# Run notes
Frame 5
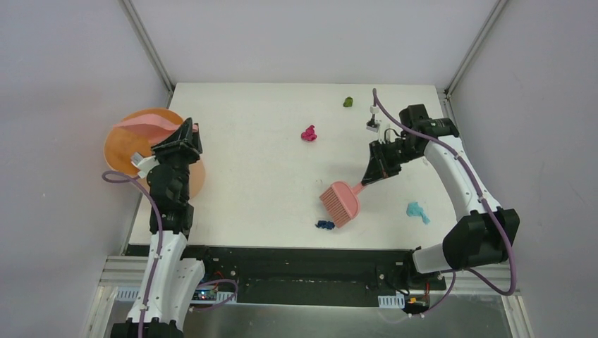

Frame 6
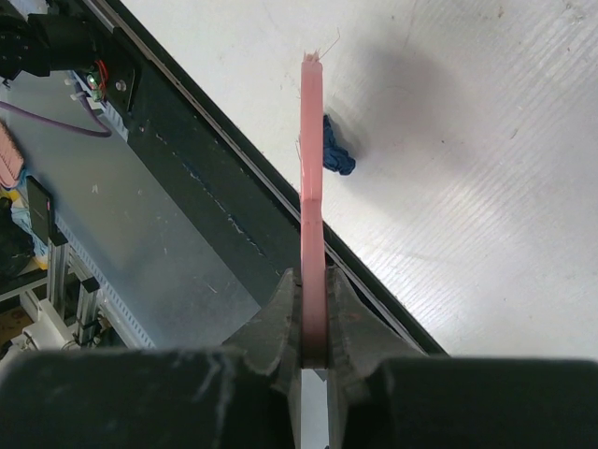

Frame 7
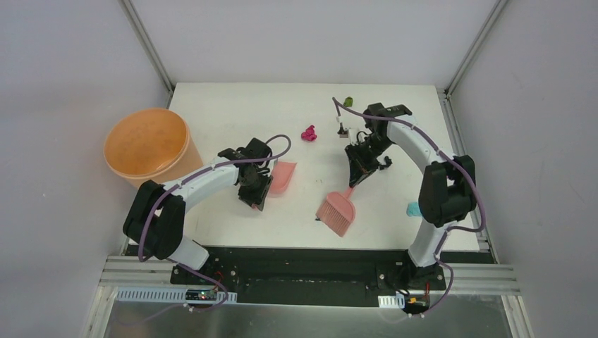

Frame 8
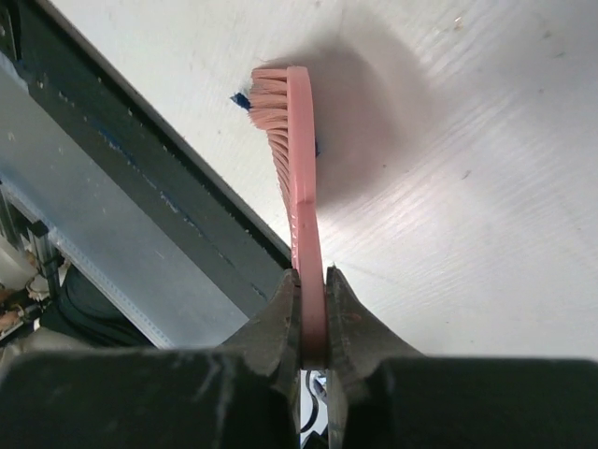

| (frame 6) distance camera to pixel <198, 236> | 21 inches. |
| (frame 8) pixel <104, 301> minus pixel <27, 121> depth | 15 inches. |
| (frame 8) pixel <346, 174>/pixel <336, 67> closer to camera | Pixel <336, 67>. |
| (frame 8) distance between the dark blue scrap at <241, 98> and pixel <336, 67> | 3 inches. |
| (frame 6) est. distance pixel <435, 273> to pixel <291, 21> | 9 inches. |
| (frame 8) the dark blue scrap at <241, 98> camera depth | 11 inches. |
